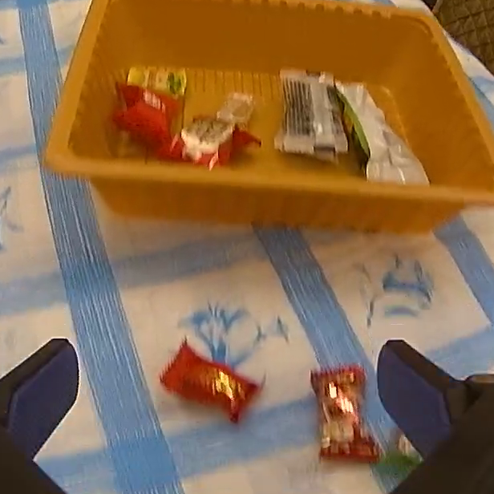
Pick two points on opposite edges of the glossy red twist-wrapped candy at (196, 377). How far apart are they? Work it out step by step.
Physical size ≈ 4.6 cm
Edges: (168, 361), (248, 407)
Size in the image = √((248 - 168)² + (407 - 361)²) = 92 px
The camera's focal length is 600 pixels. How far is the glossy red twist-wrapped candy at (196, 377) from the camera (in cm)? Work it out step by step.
Distance from the camera = focal length × physical size / size in the image = 600 × 4.6 / 92 = 30.0 cm
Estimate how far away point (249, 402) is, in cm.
29.5
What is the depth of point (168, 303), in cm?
33.2
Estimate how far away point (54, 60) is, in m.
0.472
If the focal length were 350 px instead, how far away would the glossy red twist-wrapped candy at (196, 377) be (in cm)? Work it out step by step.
Distance from the camera = focal length × physical size / size in the image = 350 × 4.6 / 92 = 17.5 cm
